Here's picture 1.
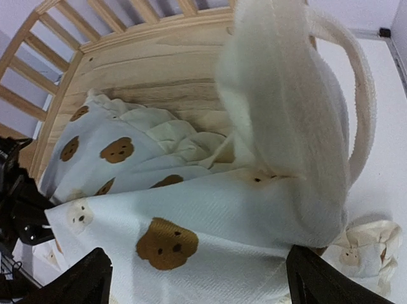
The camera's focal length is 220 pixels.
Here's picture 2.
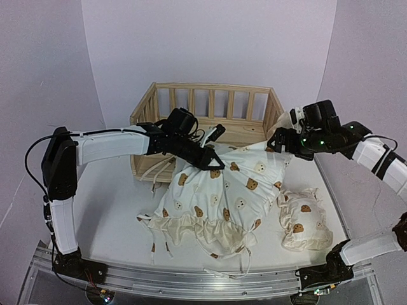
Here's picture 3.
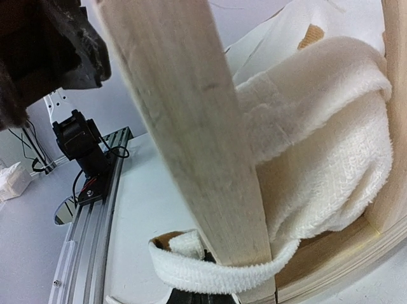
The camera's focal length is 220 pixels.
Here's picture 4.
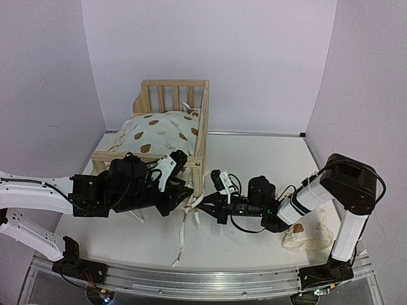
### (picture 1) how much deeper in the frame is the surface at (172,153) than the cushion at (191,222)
11.3 cm

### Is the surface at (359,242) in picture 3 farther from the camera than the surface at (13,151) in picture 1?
nope

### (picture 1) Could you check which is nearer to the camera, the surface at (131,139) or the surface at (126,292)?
the surface at (126,292)

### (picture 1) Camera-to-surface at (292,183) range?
9.7 cm

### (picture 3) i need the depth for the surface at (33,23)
8.5 cm

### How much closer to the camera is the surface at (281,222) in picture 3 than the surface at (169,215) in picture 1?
5.9 cm

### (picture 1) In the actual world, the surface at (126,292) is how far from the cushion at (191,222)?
7.0 cm

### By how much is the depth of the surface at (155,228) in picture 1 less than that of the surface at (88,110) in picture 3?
47.3 cm

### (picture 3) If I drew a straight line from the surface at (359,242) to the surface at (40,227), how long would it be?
52.6 cm

